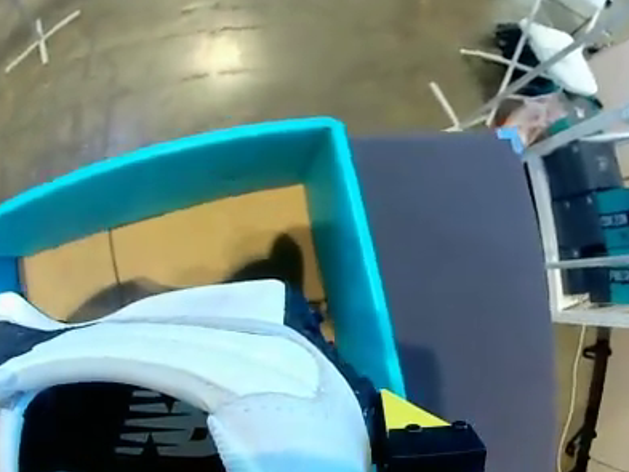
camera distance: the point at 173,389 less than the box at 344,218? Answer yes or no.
yes
